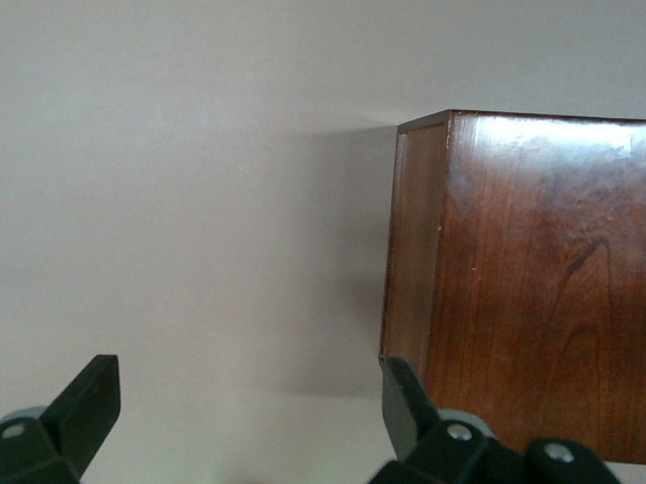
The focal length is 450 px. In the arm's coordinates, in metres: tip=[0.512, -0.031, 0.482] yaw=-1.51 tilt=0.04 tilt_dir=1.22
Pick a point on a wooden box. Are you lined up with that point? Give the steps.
Wooden box: pixel (515, 303)
Going straight down, the gripper lands at: (283, 229)
Error right in the image ≈ 0.233 m
Error up in the image ≈ -0.054 m
Image right, in the arm's axes = (cos(yaw), sin(yaw)) = (cos(-1.51), sin(-1.51)) = (0.061, -0.998)
Image up, in the arm's axes = (-sin(yaw), cos(yaw)) = (0.998, 0.061)
Move = error right × image right + error up × image up = 0.233 × (0.061, -0.998) + (-0.054) × (0.998, 0.061) = (-0.040, -0.236) m
Goal = tip + move = (0.512, -0.031) + (-0.040, -0.236) = (0.472, -0.267) m
Distance to move = √((-0.040)² + (-0.236)²) = 0.239 m
Lined up (within 0.02 m)? 0.239 ≥ 0.02, so no
